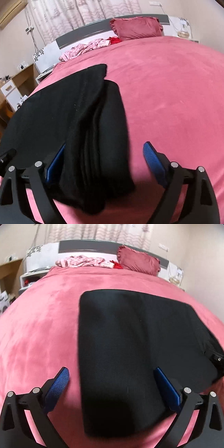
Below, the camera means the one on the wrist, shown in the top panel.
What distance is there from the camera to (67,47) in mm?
1392

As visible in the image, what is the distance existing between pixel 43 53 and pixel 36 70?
1.584 ft

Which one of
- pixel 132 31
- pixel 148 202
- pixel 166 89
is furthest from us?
pixel 132 31

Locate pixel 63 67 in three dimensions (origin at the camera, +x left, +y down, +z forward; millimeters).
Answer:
(436, -412, 820)

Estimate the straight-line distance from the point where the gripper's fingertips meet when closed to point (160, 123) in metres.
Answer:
0.081

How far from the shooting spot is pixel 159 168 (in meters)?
0.074

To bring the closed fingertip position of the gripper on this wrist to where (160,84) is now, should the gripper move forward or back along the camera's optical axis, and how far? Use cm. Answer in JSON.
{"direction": "forward", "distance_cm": 8.4}

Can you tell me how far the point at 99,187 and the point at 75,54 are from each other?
1407 millimetres

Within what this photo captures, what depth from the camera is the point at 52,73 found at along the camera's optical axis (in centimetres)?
80.9

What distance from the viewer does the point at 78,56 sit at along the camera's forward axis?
3.537ft

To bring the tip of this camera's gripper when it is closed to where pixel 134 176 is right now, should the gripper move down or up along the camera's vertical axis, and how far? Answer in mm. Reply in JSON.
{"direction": "down", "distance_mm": 30}

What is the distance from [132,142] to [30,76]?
2.455m

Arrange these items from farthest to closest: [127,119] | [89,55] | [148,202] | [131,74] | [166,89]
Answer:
[89,55], [131,74], [166,89], [127,119], [148,202]

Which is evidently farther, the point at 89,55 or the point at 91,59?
the point at 89,55

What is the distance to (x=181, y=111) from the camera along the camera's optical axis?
146 millimetres

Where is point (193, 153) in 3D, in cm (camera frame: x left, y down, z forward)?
(-10.1, 4.9, 9.4)

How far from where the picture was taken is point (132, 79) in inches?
10.24

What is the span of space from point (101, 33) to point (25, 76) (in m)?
1.645

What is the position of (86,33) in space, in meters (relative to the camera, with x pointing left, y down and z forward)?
(0.381, -1.237, 1.298)

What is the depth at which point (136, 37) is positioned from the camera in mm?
1233

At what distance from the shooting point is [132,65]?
1.118 feet

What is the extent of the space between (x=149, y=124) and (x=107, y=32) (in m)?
1.727

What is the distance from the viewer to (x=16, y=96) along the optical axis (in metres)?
1.098

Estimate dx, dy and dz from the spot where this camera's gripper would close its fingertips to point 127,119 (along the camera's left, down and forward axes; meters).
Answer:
(-0.030, -0.030, 0.038)

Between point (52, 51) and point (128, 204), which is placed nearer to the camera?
point (128, 204)

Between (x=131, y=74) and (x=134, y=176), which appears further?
(x=131, y=74)

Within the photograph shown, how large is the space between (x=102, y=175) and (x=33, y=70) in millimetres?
2401
